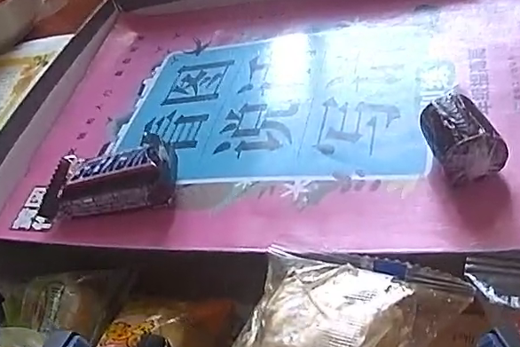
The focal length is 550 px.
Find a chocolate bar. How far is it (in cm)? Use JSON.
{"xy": [463, 139], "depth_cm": 19.1}
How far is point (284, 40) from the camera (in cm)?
31.5
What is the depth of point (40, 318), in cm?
19.4
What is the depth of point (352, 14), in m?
0.316
